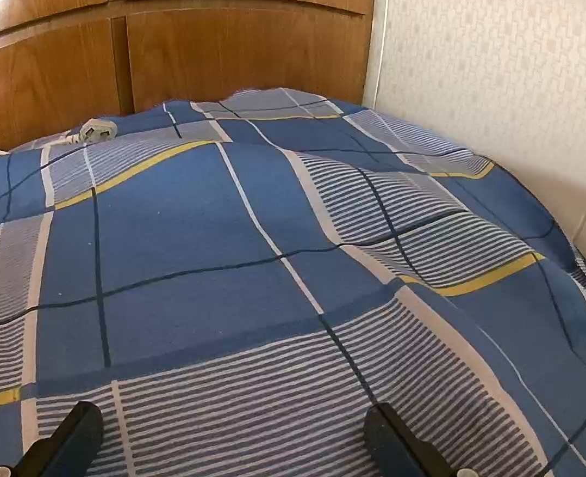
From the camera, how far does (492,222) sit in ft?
0.881

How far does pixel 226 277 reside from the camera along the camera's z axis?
158 mm

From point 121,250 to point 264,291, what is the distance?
0.271 feet

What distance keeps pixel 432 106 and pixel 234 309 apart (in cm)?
44.7

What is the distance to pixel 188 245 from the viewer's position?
17.5 cm

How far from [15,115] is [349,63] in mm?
499

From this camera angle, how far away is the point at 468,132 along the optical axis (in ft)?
1.308

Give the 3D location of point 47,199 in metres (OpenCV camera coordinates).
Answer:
(-0.180, -0.040, 0.202)

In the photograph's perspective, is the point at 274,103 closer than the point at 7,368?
No

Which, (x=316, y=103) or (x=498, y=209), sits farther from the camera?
(x=316, y=103)

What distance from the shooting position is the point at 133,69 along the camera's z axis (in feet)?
1.192

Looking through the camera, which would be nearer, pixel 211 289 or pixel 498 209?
pixel 211 289

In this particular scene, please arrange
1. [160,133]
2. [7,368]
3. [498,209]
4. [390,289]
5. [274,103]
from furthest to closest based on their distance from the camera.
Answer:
[274,103] → [160,133] → [498,209] → [390,289] → [7,368]

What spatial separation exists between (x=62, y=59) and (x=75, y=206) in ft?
0.875

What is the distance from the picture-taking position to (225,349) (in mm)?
124

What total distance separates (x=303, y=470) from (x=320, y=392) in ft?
0.103

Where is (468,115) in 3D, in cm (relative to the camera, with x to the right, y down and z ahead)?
(24.1, -17.7, 39.0)

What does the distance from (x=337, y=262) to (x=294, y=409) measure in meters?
0.087

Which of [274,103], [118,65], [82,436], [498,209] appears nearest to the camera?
[82,436]

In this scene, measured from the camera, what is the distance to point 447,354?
0.380 feet

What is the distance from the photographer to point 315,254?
0.594ft

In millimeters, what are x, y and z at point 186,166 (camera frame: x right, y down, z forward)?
(-68, -49, 209)

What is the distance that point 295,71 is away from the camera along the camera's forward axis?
1.552ft
